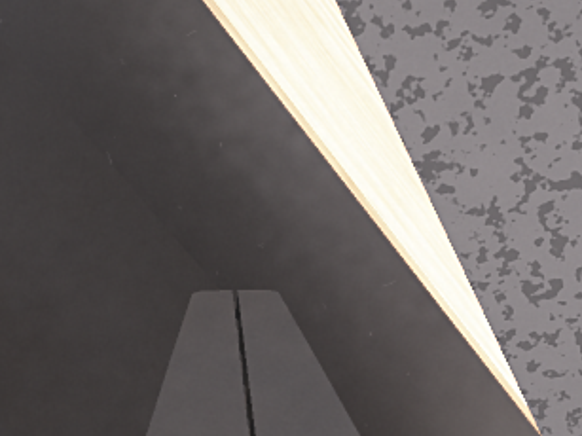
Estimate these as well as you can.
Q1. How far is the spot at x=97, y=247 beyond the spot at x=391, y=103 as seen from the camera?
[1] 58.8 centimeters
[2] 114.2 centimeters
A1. [1]

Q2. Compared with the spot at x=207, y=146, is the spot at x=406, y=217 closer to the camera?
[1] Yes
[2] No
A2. [1]

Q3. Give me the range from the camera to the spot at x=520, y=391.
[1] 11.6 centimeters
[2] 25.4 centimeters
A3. [2]

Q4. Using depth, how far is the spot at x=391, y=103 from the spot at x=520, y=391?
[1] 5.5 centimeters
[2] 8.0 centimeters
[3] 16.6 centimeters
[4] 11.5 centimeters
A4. [2]

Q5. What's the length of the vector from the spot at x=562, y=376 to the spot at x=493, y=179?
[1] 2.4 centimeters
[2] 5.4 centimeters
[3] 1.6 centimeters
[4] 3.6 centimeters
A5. [2]

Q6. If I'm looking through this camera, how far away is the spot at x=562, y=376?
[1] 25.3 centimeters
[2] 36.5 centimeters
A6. [1]

